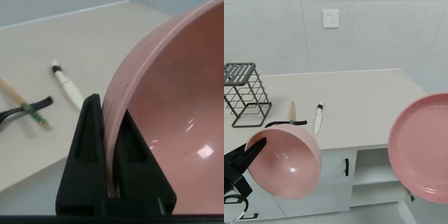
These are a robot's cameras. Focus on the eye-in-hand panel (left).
Prompt: Distance from the pink bowl @ (201, 118) to the point at (120, 128)?
Options: 41.8 cm | 20.4 cm | 9.9 cm
Response: 9.9 cm

Prompt: What's the depth of the pink bowl @ (201, 118) in this frame?
Options: 40.8 cm | 26.0 cm | 16.6 cm | 63.8 cm
Response: 16.6 cm

Prompt: If you measured from the camera, would the point at (162, 159) or the point at (49, 81) be closer?
Options: the point at (49, 81) | the point at (162, 159)
Response: the point at (162, 159)

Prompt: Estimate the camera's range to the point at (134, 106).
Options: 45.4 cm | 25.0 cm | 13.8 cm
Response: 13.8 cm

Prompt: Which is the more distant of the point at (120, 128) and the point at (78, 185)?
Options: the point at (78, 185) | the point at (120, 128)
Response: the point at (120, 128)

Prompt: Give me the depth of the point at (155, 110).
Options: 7.2 cm | 15.1 cm
Response: 15.1 cm

